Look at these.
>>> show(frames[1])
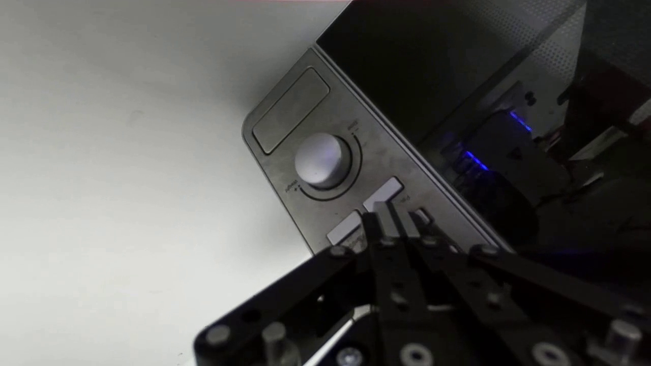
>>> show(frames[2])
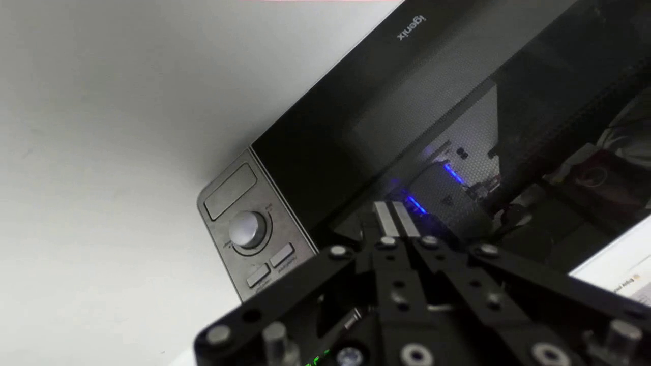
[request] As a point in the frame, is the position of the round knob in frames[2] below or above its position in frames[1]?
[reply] below
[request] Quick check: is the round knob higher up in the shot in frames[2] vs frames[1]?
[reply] no
